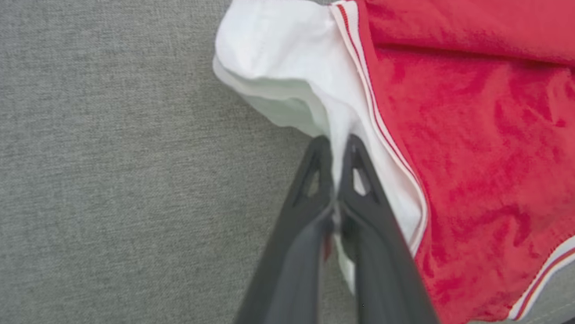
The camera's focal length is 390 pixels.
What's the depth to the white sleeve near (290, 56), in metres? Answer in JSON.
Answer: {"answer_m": 0.149}
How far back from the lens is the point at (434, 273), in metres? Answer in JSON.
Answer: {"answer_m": 0.192}
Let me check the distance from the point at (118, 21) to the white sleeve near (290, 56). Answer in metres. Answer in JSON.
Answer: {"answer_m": 0.086}
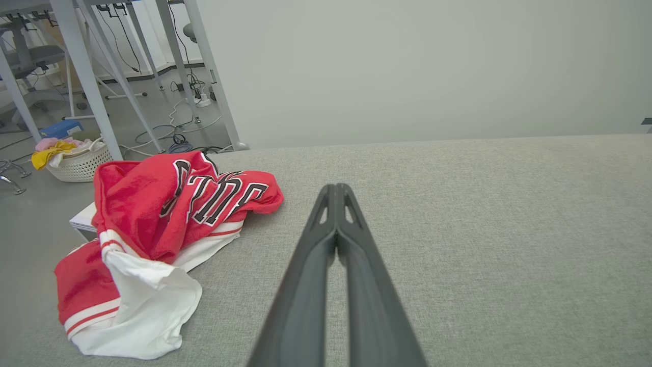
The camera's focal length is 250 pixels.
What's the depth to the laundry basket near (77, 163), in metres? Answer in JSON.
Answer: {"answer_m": 1.011}
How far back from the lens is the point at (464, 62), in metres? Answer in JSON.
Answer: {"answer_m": 0.567}
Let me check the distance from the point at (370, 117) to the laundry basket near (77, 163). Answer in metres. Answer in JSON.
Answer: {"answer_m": 1.225}
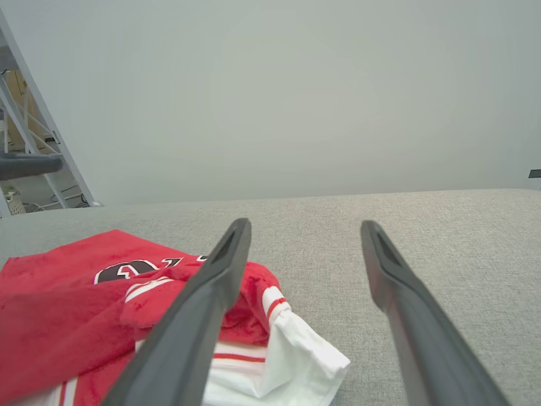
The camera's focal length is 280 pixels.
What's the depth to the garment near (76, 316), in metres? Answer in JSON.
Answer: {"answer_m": 0.237}
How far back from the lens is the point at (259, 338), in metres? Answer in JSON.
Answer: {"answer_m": 0.207}
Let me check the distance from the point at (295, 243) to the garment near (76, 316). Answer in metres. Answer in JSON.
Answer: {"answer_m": 0.214}
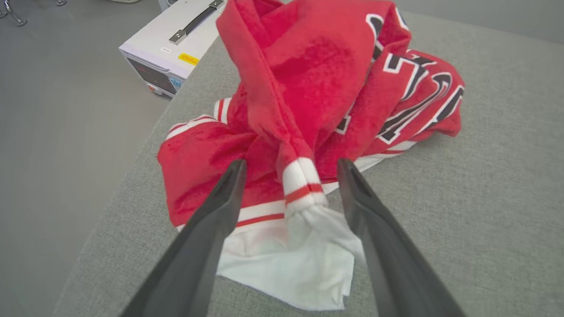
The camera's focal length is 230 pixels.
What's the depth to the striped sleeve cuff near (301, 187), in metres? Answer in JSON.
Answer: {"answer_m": 0.090}
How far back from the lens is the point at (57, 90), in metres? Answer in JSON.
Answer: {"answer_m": 0.759}
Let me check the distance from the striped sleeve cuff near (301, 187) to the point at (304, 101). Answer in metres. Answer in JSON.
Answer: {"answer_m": 0.044}
